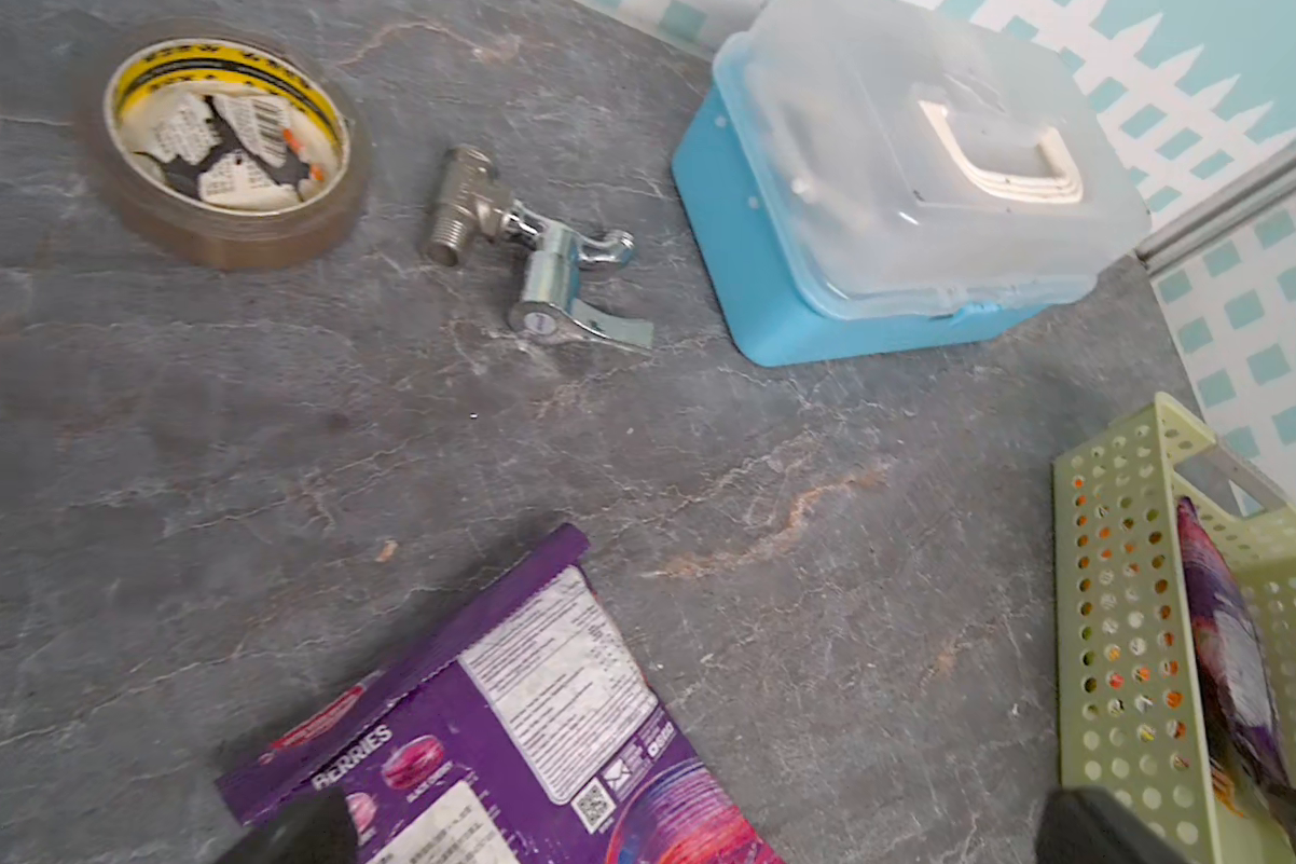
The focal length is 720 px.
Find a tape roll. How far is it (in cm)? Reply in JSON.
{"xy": [224, 139], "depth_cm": 28.6}
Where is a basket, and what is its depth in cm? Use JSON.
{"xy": [1122, 629], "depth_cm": 41.0}
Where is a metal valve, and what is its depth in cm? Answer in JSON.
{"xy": [476, 202], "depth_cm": 32.8}
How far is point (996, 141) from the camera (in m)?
0.376
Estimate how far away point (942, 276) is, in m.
0.364
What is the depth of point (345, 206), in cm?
29.7
